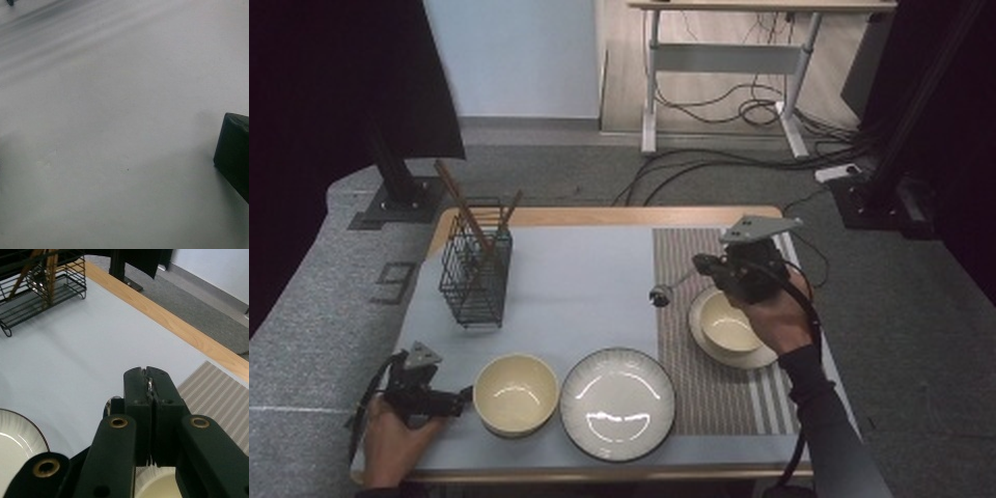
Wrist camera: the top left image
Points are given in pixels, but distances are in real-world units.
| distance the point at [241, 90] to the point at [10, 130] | 11.2 centimetres |
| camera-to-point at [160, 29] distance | 12.9 centimetres |
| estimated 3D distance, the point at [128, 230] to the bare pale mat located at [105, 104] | 5.5 centimetres |
